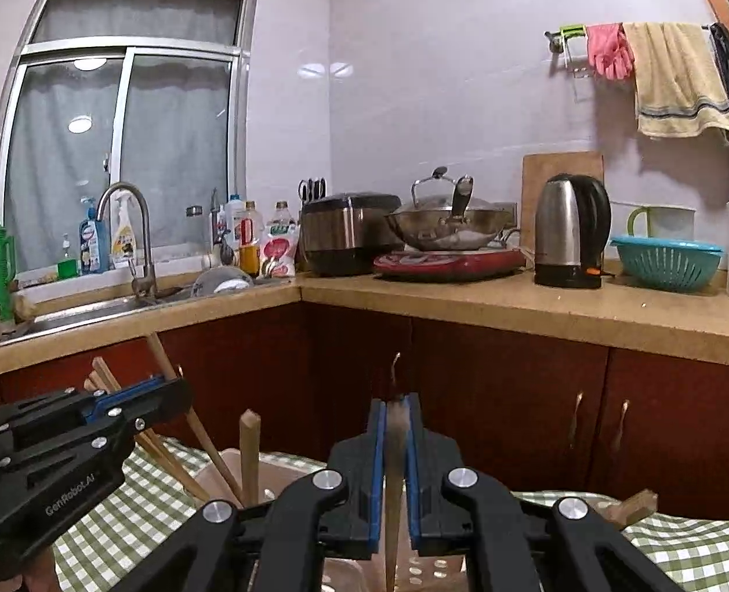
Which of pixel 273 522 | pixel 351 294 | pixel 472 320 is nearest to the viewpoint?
pixel 273 522

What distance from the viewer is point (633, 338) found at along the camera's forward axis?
358mm

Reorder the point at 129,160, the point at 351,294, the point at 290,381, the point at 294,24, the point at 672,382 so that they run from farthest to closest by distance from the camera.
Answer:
the point at 294,24
the point at 129,160
the point at 290,381
the point at 351,294
the point at 672,382

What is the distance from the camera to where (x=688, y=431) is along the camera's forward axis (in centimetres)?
30.6

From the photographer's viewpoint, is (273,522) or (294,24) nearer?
(273,522)

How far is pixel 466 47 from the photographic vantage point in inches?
40.08

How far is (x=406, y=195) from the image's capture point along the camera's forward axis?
4.352ft

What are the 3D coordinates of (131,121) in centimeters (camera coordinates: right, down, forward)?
(-99.4, -74.9, 113.3)

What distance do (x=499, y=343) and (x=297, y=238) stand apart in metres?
0.831

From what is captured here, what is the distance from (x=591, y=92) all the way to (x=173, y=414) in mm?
1163

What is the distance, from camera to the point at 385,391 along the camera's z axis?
0.734 meters

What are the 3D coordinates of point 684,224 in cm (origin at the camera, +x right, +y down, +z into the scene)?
(67.3, -17.1, 52.0)

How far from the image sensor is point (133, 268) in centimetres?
95.7

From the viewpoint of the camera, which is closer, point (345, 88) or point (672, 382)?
point (672, 382)

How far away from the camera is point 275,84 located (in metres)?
1.382

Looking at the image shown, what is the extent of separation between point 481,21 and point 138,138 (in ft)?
4.610

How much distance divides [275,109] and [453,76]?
0.778 metres

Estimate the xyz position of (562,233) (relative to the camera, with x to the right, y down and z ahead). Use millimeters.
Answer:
(381, -127, 610)

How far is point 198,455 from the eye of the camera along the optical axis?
46.5 cm

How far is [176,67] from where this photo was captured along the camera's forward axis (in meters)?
1.233

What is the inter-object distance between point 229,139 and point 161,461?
154.9cm

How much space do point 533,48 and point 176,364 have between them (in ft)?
4.389

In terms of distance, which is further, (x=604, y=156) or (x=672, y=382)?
(x=604, y=156)
